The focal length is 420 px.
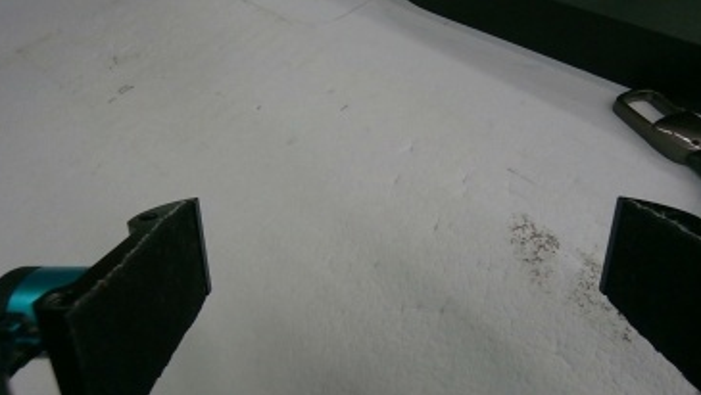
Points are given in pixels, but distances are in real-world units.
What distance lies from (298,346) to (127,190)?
0.109 metres

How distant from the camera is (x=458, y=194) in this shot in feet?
0.552

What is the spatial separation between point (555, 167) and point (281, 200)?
115mm

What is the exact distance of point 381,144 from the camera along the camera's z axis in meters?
0.189

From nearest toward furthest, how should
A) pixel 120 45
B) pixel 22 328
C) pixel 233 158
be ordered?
pixel 22 328, pixel 233 158, pixel 120 45

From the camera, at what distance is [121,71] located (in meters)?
0.243

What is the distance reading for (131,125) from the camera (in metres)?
0.214

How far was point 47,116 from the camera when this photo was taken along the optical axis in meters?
0.226

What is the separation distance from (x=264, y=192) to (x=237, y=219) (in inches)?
0.64

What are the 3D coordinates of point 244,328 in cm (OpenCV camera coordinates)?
(-3.6, 4.5, 14.4)

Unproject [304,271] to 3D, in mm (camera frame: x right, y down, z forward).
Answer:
(-17, 27, 155)

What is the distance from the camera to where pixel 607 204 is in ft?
0.520

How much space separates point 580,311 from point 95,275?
138 millimetres

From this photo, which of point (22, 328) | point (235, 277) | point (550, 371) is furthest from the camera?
point (235, 277)

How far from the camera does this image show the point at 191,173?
19.0 cm

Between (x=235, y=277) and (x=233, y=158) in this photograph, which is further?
(x=233, y=158)

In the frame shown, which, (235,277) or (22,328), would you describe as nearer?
(22,328)

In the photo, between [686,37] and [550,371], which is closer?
[550,371]

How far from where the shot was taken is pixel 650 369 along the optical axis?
4.85 inches

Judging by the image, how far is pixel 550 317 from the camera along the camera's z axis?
0.446ft

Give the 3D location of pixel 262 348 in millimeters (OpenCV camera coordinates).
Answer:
(-29, 50, 140)

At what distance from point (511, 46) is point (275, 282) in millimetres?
174

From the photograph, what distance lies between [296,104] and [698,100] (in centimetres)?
18.2
